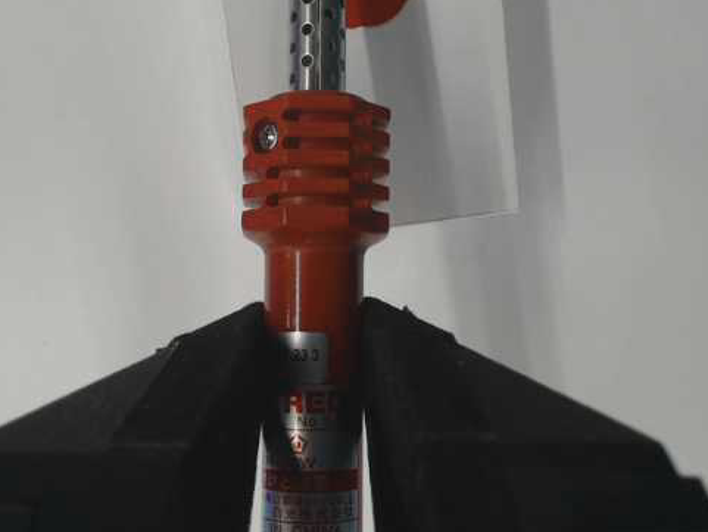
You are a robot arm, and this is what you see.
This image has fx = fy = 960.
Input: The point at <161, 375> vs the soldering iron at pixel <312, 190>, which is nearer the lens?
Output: the point at <161, 375>
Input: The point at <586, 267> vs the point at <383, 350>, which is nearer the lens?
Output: the point at <383, 350>
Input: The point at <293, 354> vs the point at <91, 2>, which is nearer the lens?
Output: the point at <293, 354>
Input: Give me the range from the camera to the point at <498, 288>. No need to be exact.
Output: roughly 9 inches
